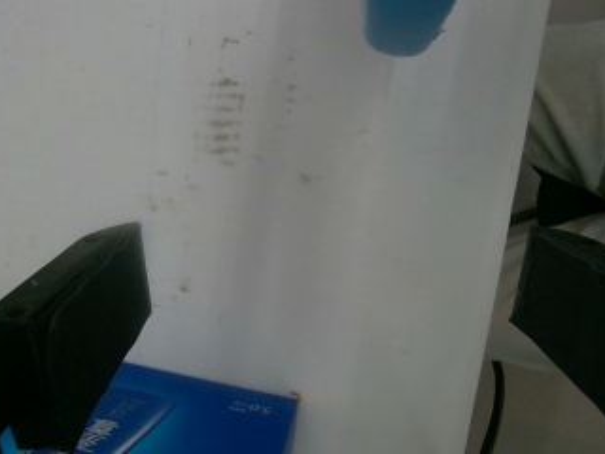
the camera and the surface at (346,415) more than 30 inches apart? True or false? False.
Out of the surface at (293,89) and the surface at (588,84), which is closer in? The surface at (293,89).
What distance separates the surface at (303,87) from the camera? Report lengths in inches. 13.1 inches.
